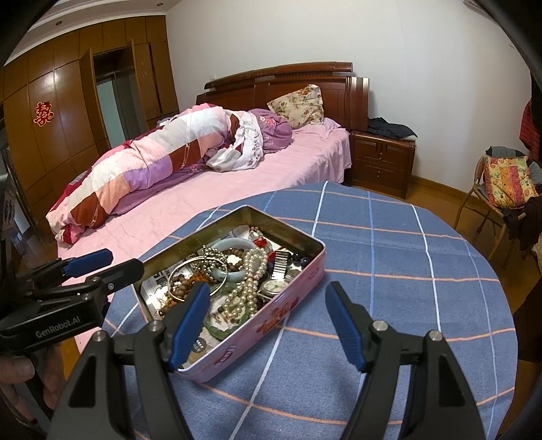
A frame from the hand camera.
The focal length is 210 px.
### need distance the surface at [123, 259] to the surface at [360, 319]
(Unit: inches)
About 25.5 in.

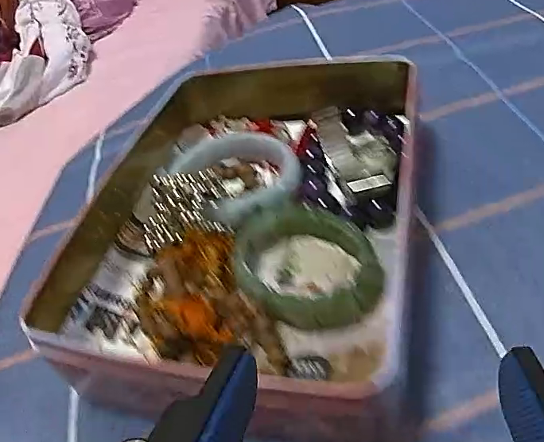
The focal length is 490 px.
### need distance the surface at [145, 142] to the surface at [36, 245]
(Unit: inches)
About 3.9 in.

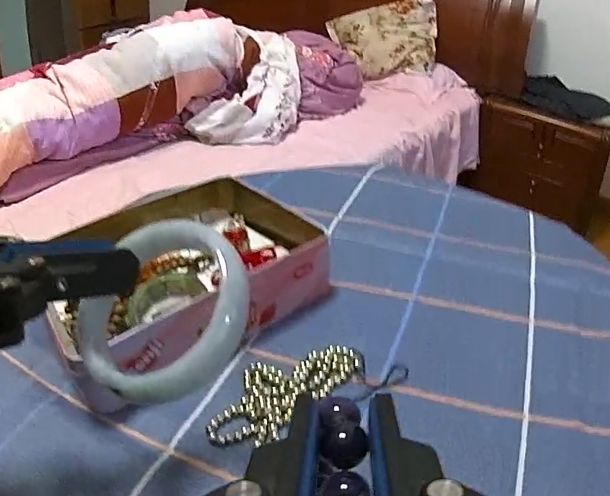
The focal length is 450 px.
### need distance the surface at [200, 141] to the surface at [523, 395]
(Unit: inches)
About 39.5 in.

